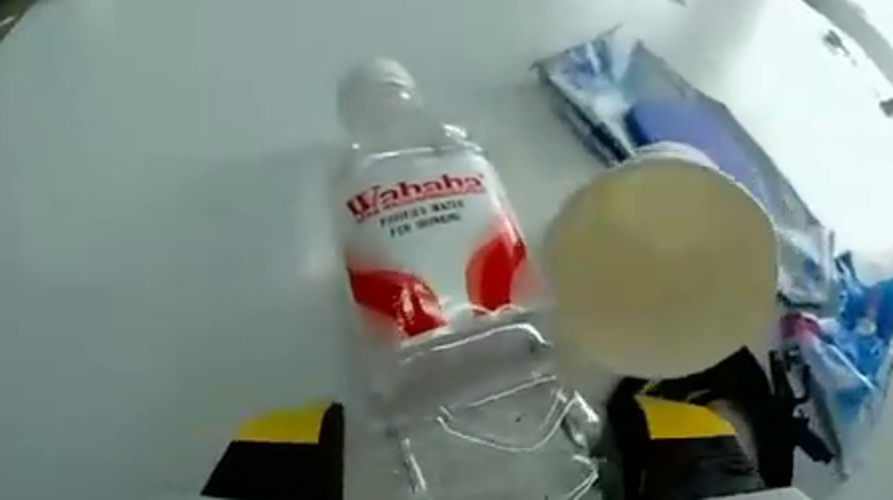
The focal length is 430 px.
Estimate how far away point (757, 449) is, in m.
0.14
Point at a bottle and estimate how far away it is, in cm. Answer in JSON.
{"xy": [503, 469], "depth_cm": 12.4}
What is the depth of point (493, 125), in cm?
21.0
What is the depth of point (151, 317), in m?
0.12
